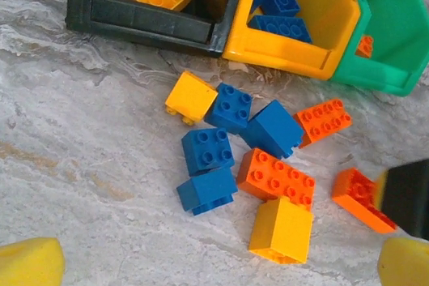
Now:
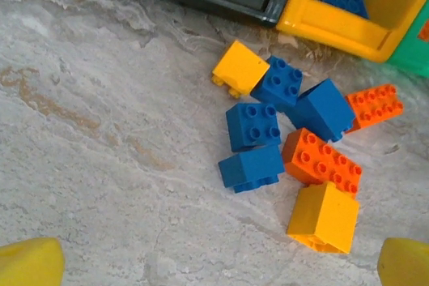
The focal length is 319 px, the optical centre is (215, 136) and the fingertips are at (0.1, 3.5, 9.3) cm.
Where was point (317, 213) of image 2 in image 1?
[272, 228]
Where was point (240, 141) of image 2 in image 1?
[195, 166]
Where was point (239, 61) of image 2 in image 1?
[189, 91]
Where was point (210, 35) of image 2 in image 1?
[162, 68]
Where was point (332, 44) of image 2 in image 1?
[278, 67]
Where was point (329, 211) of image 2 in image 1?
[284, 224]
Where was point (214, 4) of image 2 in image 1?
[160, 41]
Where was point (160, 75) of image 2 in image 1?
[115, 110]
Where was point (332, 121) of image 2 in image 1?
[281, 139]
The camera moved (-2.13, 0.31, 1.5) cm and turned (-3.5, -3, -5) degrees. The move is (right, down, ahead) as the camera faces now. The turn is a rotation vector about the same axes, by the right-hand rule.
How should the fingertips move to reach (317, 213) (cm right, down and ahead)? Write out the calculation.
Match in image 1: (272, 228)
Lens distortion: small
Without the rotation = (272, 228) rotated by (3.5, 3, 5) degrees = (281, 213)
Disparity in x = 281 − 317 = -36 px
Pixels from centre = 281 − 215 = 66 px
Depth = (focal length × move right − pixels from centre × move ahead) / disparity = (319 × (-2.13) − 66 × 1.5) / (-36) = (-679.47 − 99) / (-36) = -778.47 / (-36) = 21.6 cm
Right of the camera = (x − centre x) × depth / focal length = (317 − 215) × 21.6 / 319 = 6.9 cm
Down from the camera = (y − centre y) × depth / focal length = (213 − 136) × 21.6 / 319 = 5.2 cm
Offset = (right, down, depth) − fingertips = (6.9, 5.2, 21.6) − (0.1, 3.5, 9.3) = (6.8, 1.7, 12.3) cm
Between the fingers? no
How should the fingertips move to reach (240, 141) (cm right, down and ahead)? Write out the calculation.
Match in image 1: (195, 166)
Lens distortion: small
Without the rotation = (195, 166) rotated by (3.5, 3, 5) degrees = (210, 145)
Disparity in x = 210 − 240 = -30 px
Pixels from centre = 210 − 215 = -5 px
Depth = (focal length × move right − pixels from centre × move ahead) / disparity = (319 × (-2.13) − (-5) × 1.5) / (-30) = (-679.47 − (-7.5)) / (-30) = -671.97 / (-30) = 22.4 cm
Right of the camera = (x − centre x) × depth / focal length = (240 − 215) × 22.4 / 319 = 1.8 cm
Down from the camera = (y − centre y) × depth / focal length = (141 − 136) × 22.4 / 319 = 0.4 cm
Offset = (right, down, depth) − fingertips = (1.8, 0.4, 22.4) − (0.1, 3.5, 9.3) = (1.7, -3.1, 13.1) cm
Between the fingers? no
